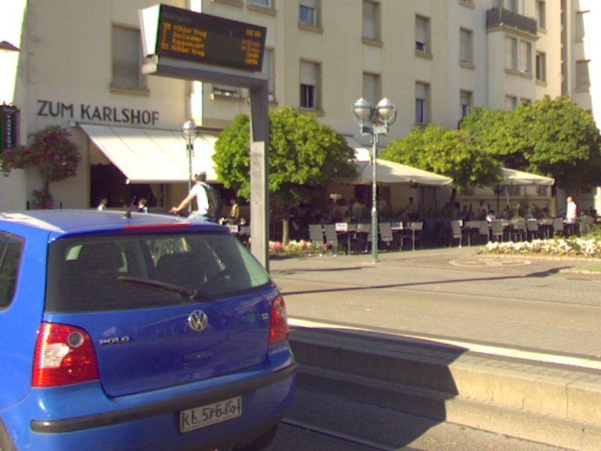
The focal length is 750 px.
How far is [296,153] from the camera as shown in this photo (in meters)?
21.3

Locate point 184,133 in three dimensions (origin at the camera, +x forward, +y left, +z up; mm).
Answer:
(27279, 4071, 3198)

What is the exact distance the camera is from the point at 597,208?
47278mm

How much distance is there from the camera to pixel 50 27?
2405 centimetres

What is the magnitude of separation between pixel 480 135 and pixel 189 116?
48.4 feet

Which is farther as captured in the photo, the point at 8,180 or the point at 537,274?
the point at 8,180

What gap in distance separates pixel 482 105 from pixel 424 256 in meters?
22.1

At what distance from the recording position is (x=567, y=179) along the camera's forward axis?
115ft

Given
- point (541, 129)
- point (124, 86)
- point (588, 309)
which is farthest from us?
point (541, 129)

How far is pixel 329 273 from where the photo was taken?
376cm

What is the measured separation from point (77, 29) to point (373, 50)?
47.7 ft

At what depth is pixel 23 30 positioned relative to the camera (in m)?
23.6

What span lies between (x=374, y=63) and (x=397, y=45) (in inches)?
80.7

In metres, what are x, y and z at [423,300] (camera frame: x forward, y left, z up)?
(9.77, -1.63, -0.95)

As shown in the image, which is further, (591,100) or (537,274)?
(591,100)

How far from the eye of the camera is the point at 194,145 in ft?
87.5

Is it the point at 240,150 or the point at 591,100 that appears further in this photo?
the point at 591,100

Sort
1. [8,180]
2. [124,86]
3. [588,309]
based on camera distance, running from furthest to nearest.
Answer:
[124,86] → [8,180] → [588,309]

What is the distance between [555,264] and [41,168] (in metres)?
15.7

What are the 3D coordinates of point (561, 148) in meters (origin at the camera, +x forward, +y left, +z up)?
(31.89, -11.45, 3.28)

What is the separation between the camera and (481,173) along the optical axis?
27622mm

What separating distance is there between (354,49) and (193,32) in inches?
997

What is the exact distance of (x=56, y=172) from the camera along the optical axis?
23.3 m
